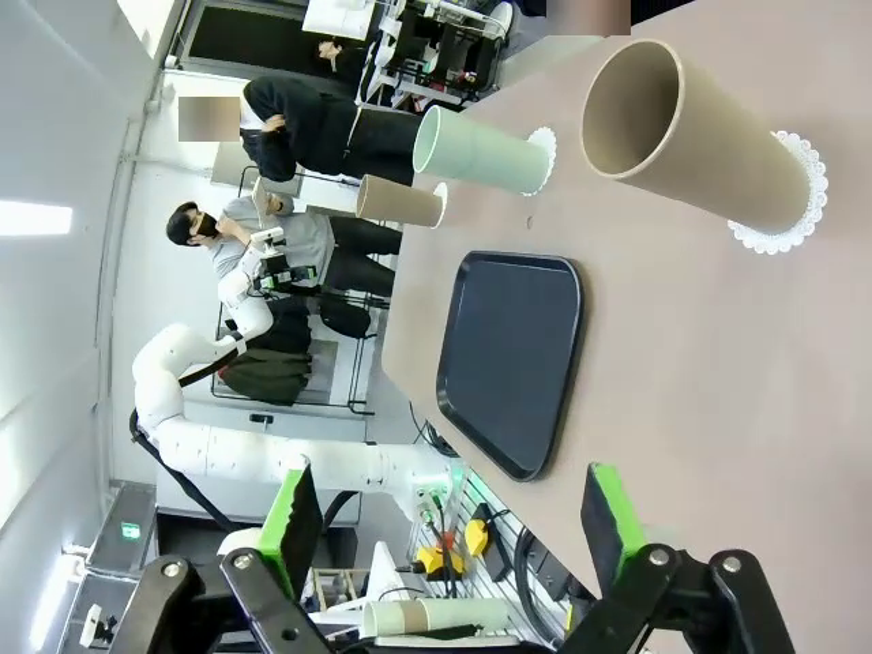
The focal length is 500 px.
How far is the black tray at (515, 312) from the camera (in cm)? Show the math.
Real size ≈ 26.3 cm
Edge pixels: (489, 456), (528, 255)
Size in the image = √((528 - 489)² + (456 - 255)²) = 205 px
Distance = focal length · real size / size in the image = 500 · 26.3 / 205 = 64.1 cm
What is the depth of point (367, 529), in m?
4.286
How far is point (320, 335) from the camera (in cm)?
444.8
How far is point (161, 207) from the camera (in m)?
3.666
